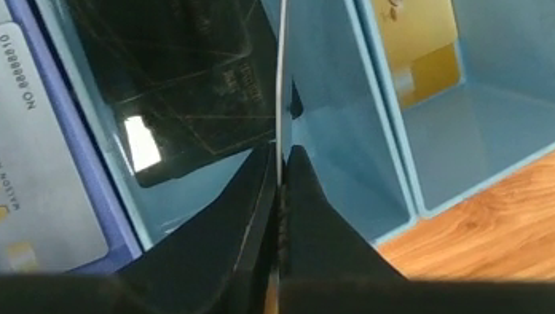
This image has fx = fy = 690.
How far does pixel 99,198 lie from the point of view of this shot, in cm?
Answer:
It's 24.4 cm away.
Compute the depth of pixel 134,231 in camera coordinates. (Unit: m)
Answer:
It's 0.186 m away.
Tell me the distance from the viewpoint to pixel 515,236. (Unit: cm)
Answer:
Estimated at 31.7 cm.
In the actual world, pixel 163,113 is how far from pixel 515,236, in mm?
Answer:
Best guess: 177 mm.
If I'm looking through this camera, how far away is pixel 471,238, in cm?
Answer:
Close to 30.8 cm.
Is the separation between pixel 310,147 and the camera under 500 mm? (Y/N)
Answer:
Y
